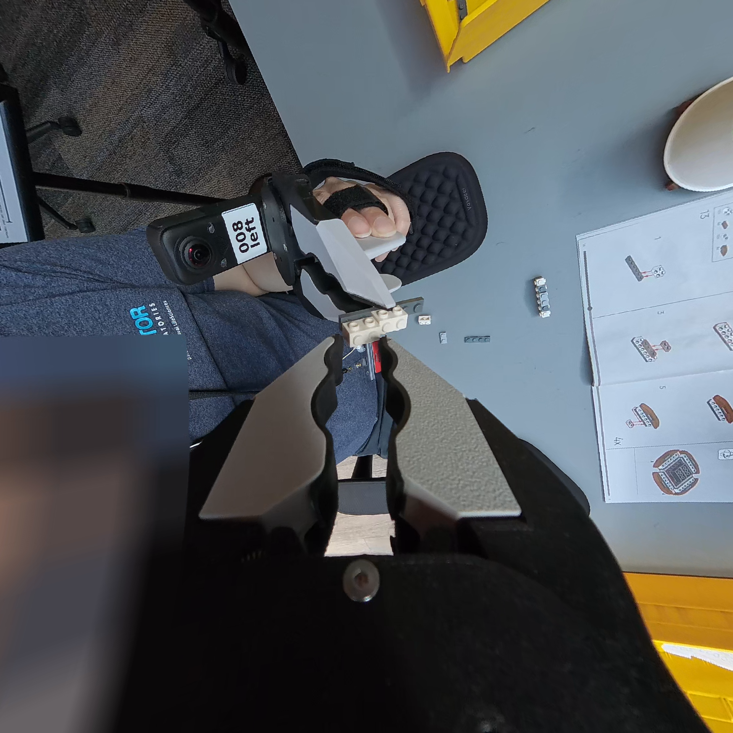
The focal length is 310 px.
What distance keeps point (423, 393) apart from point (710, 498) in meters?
0.571

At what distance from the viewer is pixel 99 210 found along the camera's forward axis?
142.7cm

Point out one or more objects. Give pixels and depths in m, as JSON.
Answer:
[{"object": "grey table", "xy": [516, 138], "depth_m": 0.334}, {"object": "open instruction booklet", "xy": [666, 356], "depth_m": 0.356}, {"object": "white bowl", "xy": [702, 138], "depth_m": 0.256}, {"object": "tan bricks", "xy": [375, 325], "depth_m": 0.148}, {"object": "yellow bin", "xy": [475, 28], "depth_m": 0.256}, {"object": "loose dark strip", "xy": [477, 339], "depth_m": 0.427}]

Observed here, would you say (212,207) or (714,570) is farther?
(714,570)

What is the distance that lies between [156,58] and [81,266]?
1.371 meters

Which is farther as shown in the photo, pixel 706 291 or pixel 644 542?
pixel 644 542

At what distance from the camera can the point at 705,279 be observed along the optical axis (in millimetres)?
329

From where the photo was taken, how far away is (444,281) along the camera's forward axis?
413 mm

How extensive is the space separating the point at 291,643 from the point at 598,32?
48.4cm

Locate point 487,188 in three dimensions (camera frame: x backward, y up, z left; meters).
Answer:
(-0.359, 0.208, -0.141)

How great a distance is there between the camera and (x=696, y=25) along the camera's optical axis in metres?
0.268

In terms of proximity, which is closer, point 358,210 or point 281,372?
point 358,210

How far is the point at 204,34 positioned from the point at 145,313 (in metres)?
1.318

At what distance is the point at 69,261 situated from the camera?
0.298 metres

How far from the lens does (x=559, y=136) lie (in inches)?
12.72

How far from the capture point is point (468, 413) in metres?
0.090

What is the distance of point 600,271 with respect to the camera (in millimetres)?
356

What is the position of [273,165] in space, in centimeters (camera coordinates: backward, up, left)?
(-112.8, 73.7, 34.0)
